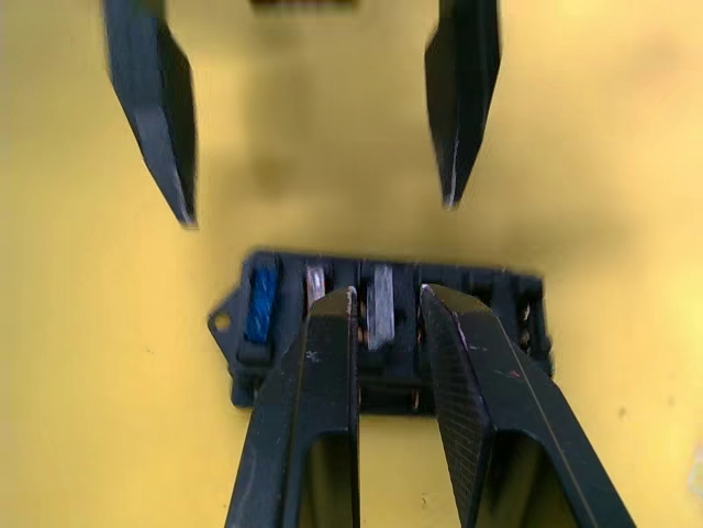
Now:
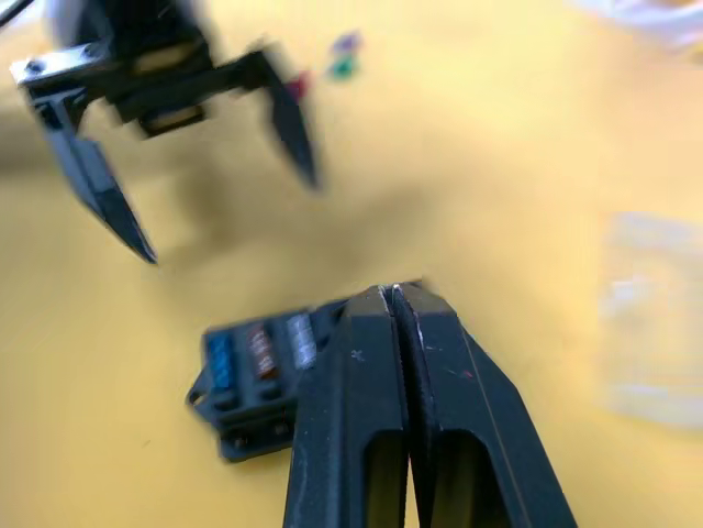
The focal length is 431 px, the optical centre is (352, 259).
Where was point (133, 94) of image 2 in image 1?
out of view
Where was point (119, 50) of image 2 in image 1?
out of view
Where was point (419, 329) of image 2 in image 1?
on the gripper
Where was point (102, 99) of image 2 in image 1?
out of view
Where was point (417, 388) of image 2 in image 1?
on the gripper
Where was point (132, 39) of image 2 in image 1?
out of view
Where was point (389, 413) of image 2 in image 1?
on the gripper
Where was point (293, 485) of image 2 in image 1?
on the gripper
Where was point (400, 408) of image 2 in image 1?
on the gripper
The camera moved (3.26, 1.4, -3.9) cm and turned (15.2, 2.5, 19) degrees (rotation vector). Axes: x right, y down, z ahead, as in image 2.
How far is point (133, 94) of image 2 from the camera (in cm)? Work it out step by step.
Same point in image 1: out of view, so can't triangulate
Depth by eye ~ 18.7 cm
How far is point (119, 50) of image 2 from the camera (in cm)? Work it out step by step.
Same point in image 1: out of view, so can't triangulate
Depth by eye ~ 17.0 cm
